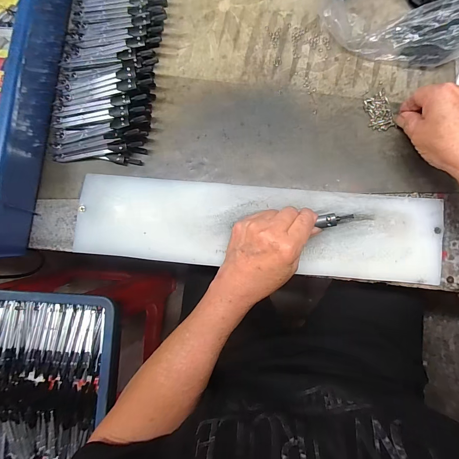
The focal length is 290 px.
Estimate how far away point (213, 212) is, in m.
0.32
